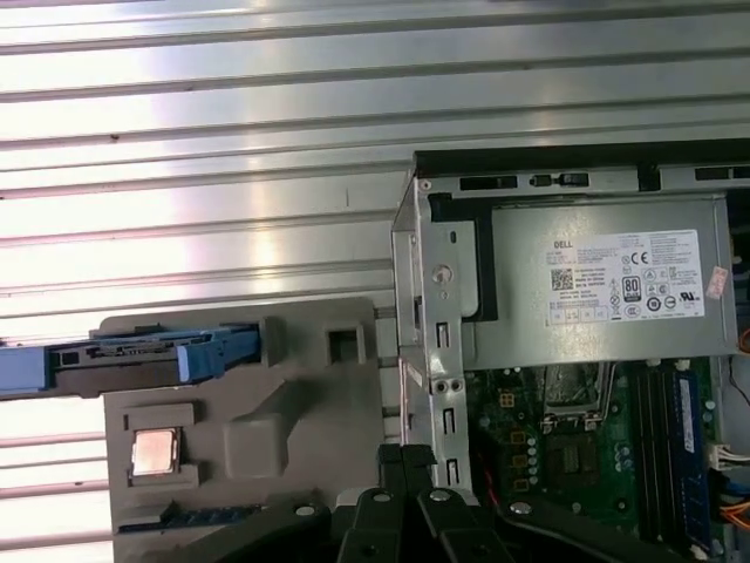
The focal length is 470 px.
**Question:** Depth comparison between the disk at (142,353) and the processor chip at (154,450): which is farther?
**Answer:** The processor chip

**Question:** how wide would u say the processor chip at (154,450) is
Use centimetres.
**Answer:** 3.5 centimetres

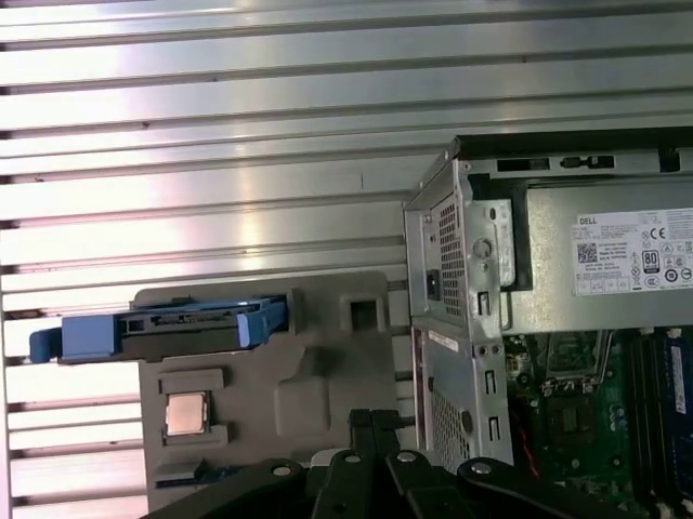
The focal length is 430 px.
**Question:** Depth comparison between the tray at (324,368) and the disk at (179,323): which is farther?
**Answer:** The tray

